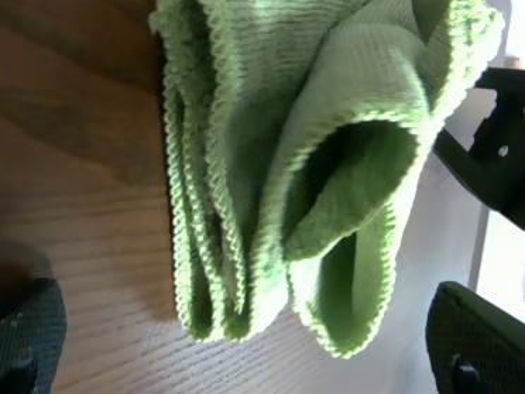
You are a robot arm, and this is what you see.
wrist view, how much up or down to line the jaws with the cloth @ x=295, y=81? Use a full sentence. The up/down offset of the cloth from the tool axis, in the gripper's own frame, is 3.0 cm up.
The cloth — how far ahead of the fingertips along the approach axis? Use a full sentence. Along where the gripper points, the separation between its tips and the cloth is 5.3 cm.
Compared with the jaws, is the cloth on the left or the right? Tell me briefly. The cloth lies to the gripper's right.
